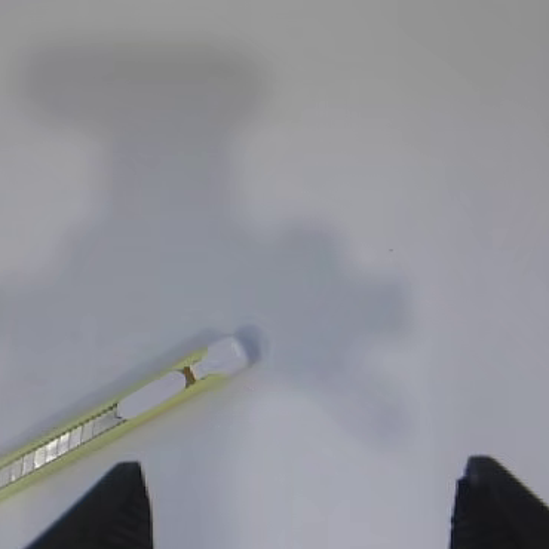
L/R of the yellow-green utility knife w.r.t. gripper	left
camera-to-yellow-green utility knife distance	27.8 cm
